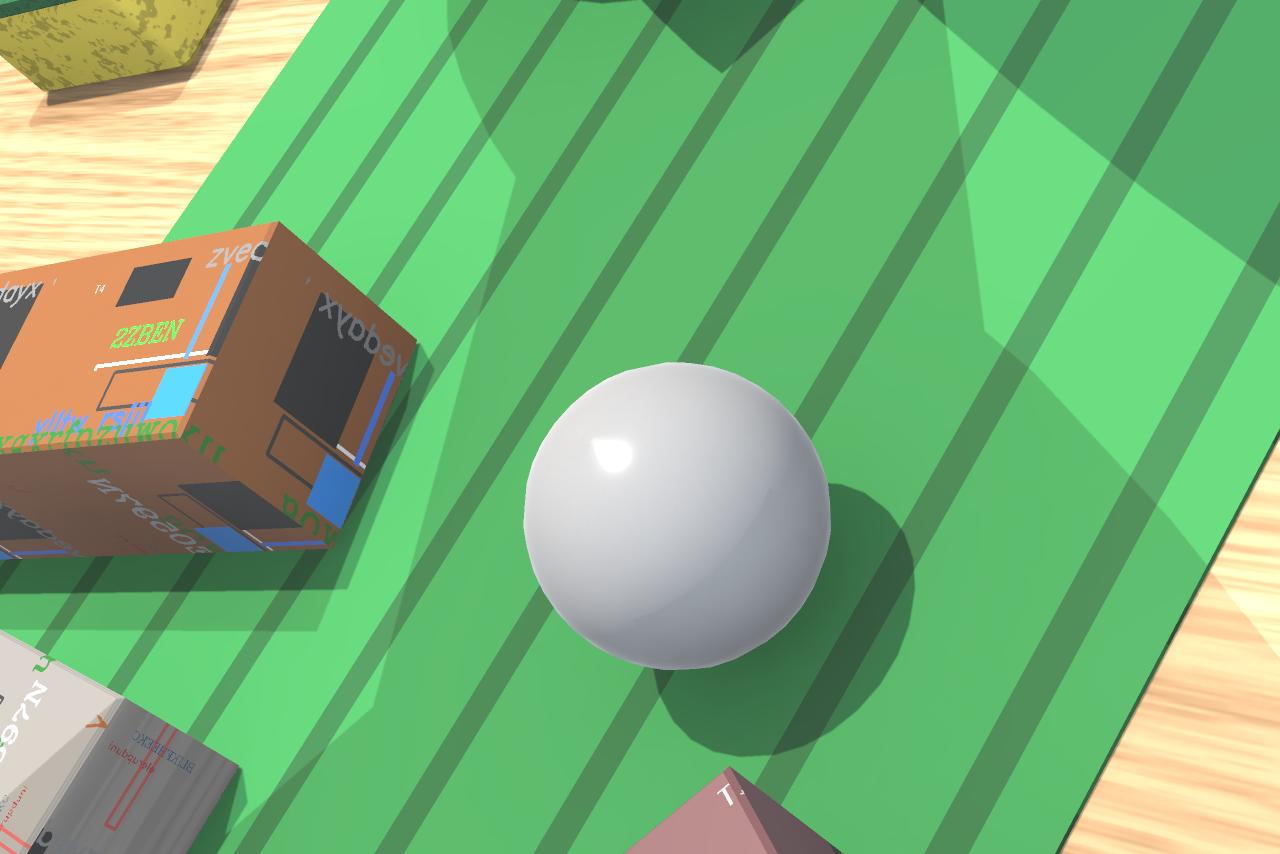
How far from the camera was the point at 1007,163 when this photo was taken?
1.026ft

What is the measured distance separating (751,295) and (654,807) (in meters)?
0.09

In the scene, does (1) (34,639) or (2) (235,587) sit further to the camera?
(1) (34,639)

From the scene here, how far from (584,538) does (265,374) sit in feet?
0.35

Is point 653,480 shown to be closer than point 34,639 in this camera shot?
Yes

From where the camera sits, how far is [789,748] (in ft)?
0.91

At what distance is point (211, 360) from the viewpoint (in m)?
0.34

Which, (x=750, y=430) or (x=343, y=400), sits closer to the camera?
(x=750, y=430)

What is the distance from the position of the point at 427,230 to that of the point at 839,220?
102 mm

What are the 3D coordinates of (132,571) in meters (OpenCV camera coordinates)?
(-0.099, 0.028, 0.394)

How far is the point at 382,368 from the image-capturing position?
37.1 centimetres

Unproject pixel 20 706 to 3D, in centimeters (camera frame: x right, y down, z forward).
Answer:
(-10.4, 4.7, 33.9)

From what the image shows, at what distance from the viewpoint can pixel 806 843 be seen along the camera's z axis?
0.767 ft

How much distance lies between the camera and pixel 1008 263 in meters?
0.30

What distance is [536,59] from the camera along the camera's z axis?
0.41 meters

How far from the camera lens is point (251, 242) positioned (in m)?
0.35

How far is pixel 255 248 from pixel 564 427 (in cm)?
10.2

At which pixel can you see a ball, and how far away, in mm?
[677, 516], 260 mm
